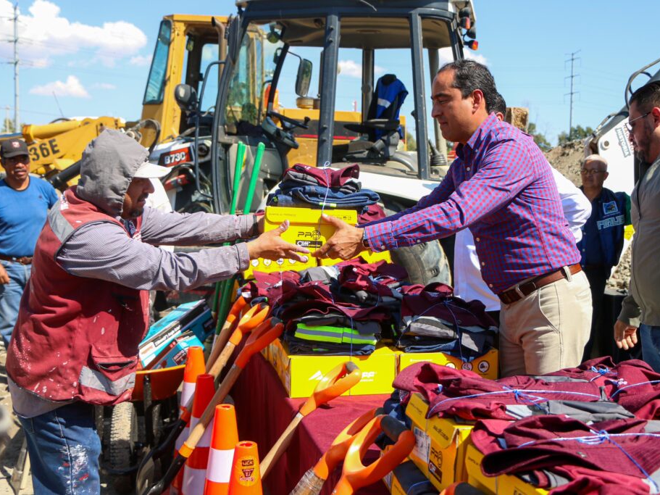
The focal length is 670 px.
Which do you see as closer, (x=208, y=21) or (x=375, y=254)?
(x=375, y=254)

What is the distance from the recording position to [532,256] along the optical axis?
2.61m

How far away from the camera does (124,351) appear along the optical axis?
2.60 metres

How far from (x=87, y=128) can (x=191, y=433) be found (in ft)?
27.7

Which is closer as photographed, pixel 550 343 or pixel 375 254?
pixel 550 343

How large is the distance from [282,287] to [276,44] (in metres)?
4.94

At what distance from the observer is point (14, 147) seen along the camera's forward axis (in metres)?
5.42

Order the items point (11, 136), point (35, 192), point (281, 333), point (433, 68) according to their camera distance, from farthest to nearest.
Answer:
point (11, 136) → point (433, 68) → point (35, 192) → point (281, 333)

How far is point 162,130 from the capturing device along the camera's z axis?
1187 centimetres

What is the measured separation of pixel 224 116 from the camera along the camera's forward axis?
684 cm

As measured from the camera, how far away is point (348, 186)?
3.98 meters

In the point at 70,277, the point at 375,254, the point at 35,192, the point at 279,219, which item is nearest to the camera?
the point at 70,277

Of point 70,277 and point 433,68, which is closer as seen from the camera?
point 70,277

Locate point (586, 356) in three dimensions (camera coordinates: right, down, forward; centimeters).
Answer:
(183, 78, 476)

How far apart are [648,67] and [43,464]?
18.7ft

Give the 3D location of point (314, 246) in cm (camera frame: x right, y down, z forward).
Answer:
(-8, 0, 362)

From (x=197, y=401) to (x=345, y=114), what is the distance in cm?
1039

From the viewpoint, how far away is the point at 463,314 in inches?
114

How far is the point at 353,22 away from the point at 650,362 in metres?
4.30

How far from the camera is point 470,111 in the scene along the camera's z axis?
109 inches

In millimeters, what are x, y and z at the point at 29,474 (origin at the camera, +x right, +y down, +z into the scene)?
(-1952, 1472, 4337)

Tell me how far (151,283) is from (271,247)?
0.56 metres

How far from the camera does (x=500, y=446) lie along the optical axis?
146 centimetres
